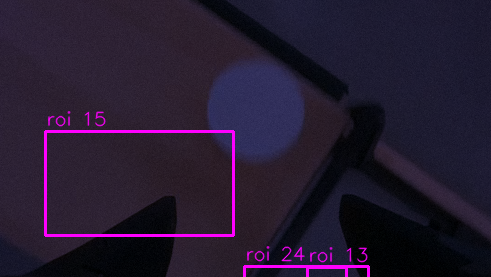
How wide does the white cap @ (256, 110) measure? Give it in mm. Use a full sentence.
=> From the image, the width of the white cap @ (256, 110) is estimated at 44mm.
